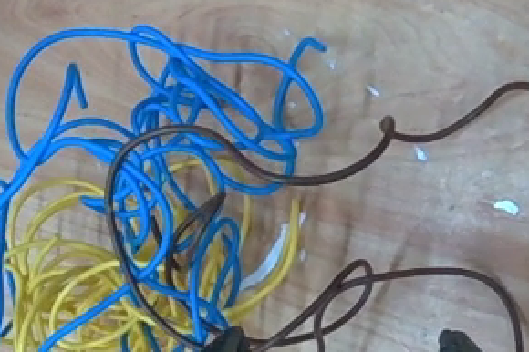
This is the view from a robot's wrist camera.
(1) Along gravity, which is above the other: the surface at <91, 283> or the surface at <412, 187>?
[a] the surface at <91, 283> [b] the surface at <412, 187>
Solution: a
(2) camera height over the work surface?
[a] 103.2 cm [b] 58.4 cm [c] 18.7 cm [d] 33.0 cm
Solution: c
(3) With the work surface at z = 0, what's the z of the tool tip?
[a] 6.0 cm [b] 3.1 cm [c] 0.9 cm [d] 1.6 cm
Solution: a
